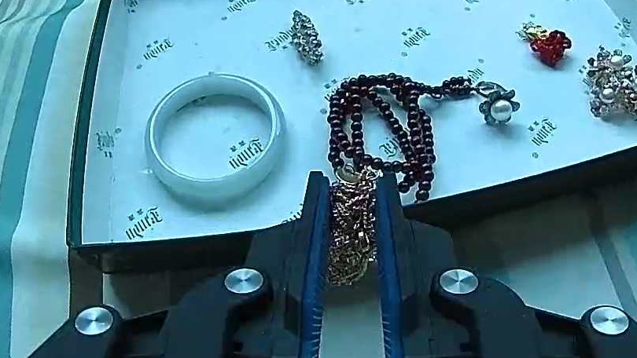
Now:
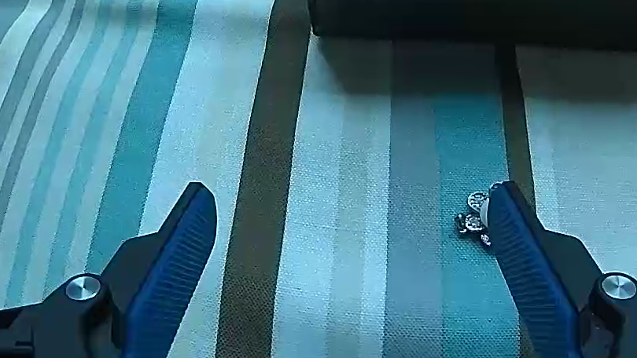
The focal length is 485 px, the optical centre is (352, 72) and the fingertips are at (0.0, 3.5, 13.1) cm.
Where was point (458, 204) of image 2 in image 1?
out of view
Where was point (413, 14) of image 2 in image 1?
[172, 258]
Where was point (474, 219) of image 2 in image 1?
out of view
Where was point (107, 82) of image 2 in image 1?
out of view
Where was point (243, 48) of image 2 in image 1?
[52, 289]
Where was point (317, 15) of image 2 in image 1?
[101, 261]
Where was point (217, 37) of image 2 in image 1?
[32, 278]
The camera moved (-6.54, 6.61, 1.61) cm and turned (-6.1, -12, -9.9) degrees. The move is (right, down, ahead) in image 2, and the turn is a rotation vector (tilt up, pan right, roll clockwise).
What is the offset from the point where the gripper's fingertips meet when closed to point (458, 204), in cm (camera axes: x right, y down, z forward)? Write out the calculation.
In image 1: out of view, so can't triangulate
Depth ~ 15.2 cm
Right of the camera ~ 3.5 cm
Down from the camera ~ 4.3 cm
From the fingertips = (right, down, depth) - fingertips = (3.5, 4.3, 15.2) - (0.0, 3.5, 13.1) = (3.5, 0.8, 2.1) cm
Is that point where the fingertips would close? no
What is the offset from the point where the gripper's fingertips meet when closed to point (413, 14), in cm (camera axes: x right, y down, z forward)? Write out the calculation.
In image 1: (172, 258)
Lens distortion: too large to triangulate
Depth ~ 17.6 cm
Right of the camera = (x - centre x) * depth / focal length = (413 - 352) * 17.6 / 485 = 2.2 cm
Down from the camera = (y - centre y) * depth / focal length = (14 - 72) * 17.6 / 485 = -2.1 cm
From the fingertips = (right, down, depth) - fingertips = (2.2, -2.1, 17.6) - (0.0, 3.5, 13.1) = (2.2, -5.6, 4.5) cm
Is that point where the fingertips would close? no
